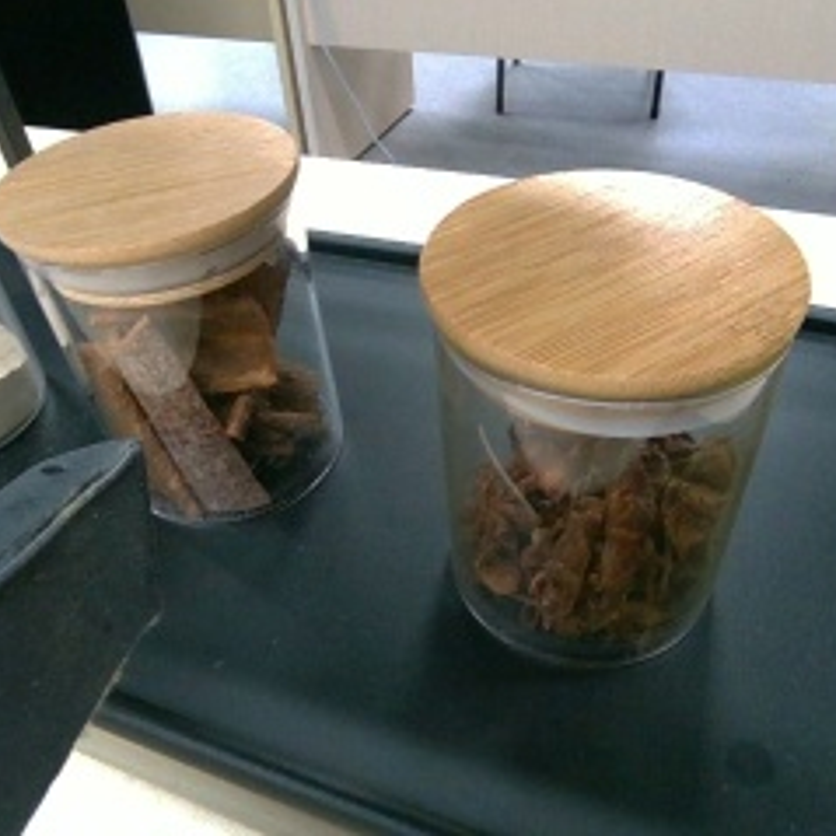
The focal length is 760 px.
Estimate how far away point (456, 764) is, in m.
0.156
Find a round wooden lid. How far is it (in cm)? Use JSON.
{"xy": [617, 285], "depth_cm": 13.0}
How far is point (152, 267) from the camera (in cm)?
15.1
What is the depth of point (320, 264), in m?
0.301
